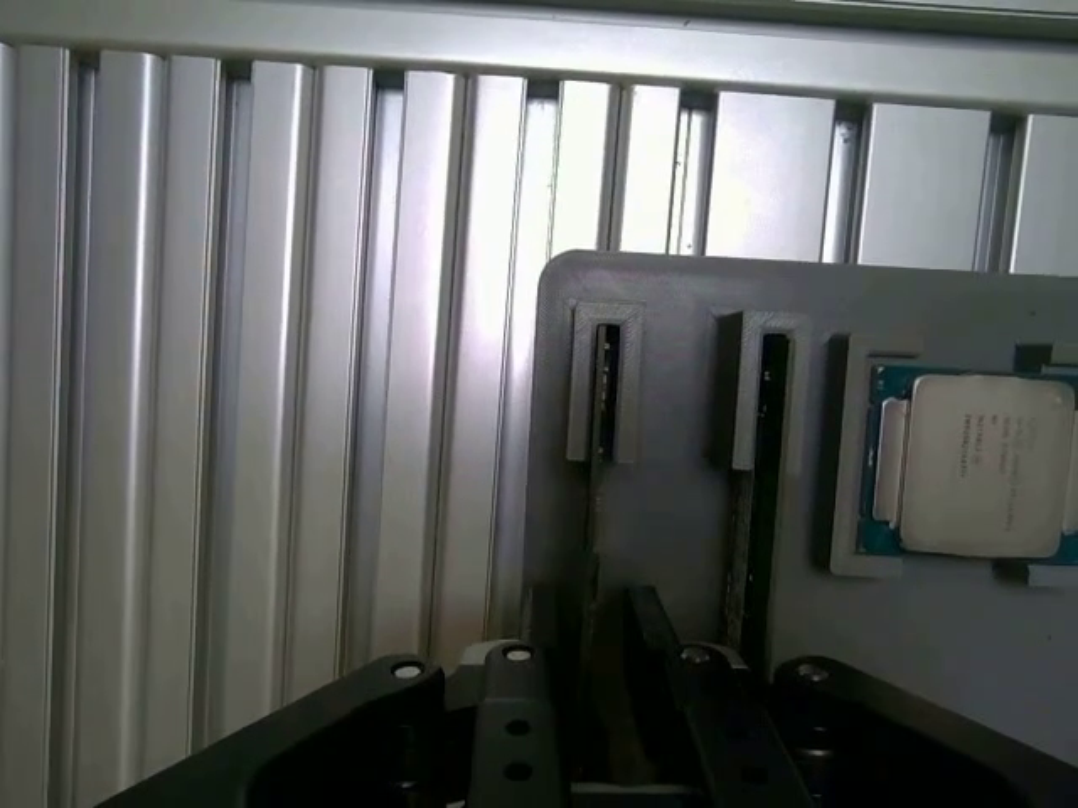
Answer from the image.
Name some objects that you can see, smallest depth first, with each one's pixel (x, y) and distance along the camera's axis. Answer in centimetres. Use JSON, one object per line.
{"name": "computer processor chip", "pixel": [987, 458], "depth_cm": 15.1}
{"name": "gray plastic tray", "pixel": [959, 635], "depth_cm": 16.8}

